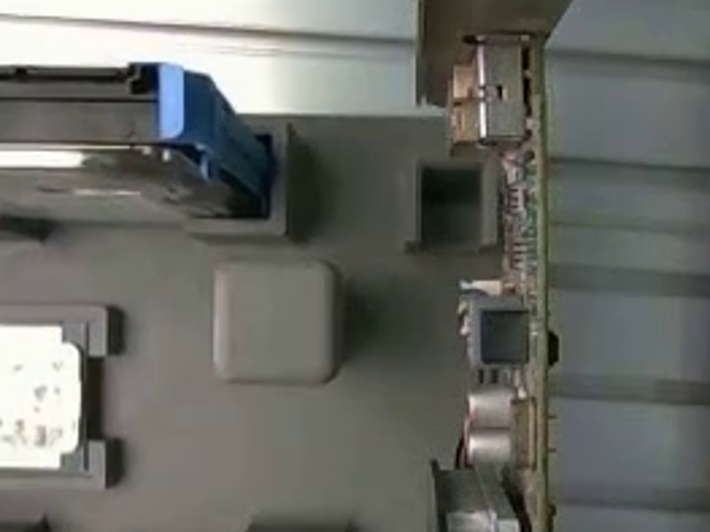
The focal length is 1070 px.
**Please report the distance between the lens and the spot at pixel column 109, row 417.**
15.4 in

**Estimate depth: the spot at pixel column 322, row 139.**
15.4 in

**What's the depth of the spot at pixel column 47, row 492 in this frame?**
15.3 in

**How far is the spot at pixel column 600, row 460 from me, looking through this camera?**
15.1 in

**How far is the spot at pixel column 144, row 338 from where the picture was taken?**
15.4 in

**Please report the distance between the lens and the spot at pixel column 287, row 433.**
15.2 in

